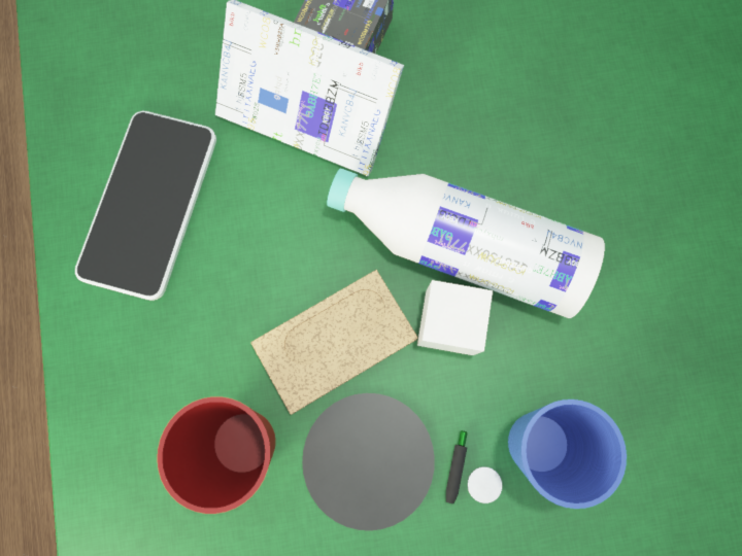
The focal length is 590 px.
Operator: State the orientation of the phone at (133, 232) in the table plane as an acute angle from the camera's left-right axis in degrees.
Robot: 75
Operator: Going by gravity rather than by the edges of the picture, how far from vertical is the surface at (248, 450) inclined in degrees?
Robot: 90
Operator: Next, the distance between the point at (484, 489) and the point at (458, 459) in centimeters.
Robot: 3.1
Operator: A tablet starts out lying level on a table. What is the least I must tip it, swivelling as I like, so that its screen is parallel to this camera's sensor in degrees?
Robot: 11
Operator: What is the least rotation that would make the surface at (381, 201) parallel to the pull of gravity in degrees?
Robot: 62
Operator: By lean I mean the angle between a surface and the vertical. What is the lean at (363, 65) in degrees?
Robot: 41
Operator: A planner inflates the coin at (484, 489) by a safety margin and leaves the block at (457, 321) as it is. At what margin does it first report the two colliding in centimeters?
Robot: 8.3
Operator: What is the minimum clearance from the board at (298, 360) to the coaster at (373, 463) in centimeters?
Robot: 0.9
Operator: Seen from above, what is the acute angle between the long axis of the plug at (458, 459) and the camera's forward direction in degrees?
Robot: 12
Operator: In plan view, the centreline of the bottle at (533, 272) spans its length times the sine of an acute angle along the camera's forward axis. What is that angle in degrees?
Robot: 21
